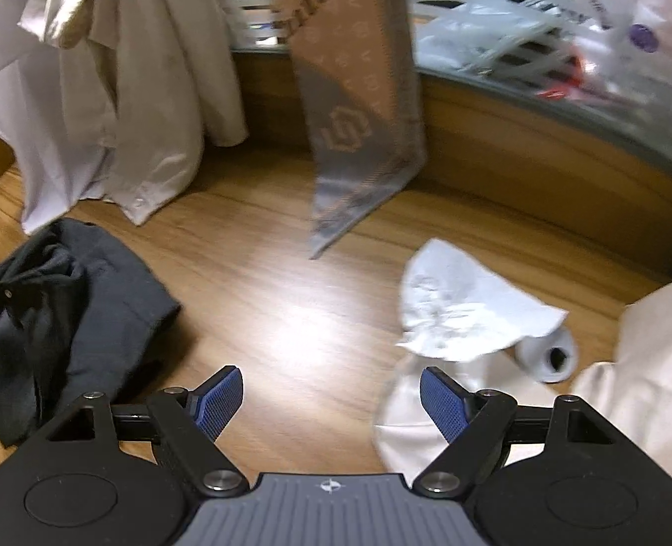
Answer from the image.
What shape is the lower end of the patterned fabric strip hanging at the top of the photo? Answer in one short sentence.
It is cut at a slant and ends in a point.
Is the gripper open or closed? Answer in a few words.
It is open.
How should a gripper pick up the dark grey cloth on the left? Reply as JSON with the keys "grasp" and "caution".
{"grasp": "pinch a raised fold of the fabric and lift slowly", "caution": "the cloth is soft and may unfold or drag as it is lifted"}
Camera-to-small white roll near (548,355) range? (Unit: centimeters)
25.2 centimetres
